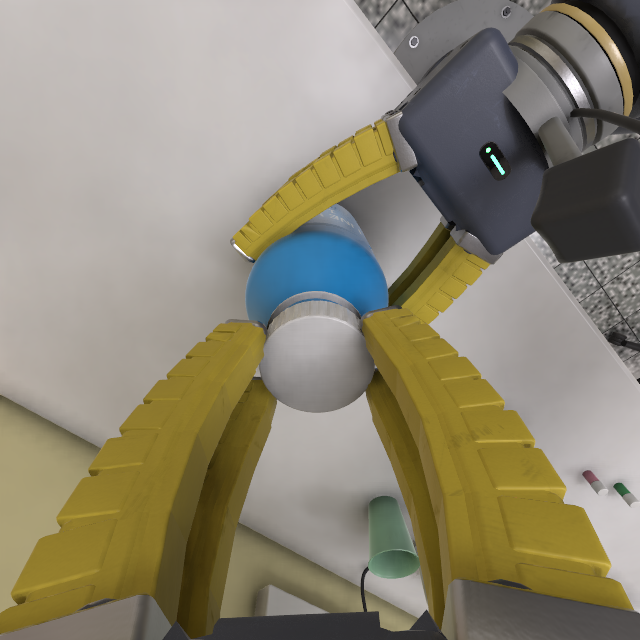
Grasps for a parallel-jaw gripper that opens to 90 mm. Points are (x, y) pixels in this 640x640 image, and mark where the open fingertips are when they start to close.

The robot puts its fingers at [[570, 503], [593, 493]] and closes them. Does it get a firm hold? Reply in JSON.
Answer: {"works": false, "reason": "misses"}

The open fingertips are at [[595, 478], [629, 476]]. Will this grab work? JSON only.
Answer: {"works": false, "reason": "finger_hits_object"}

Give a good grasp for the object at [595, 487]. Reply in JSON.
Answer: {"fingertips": [[578, 482], [602, 471]]}

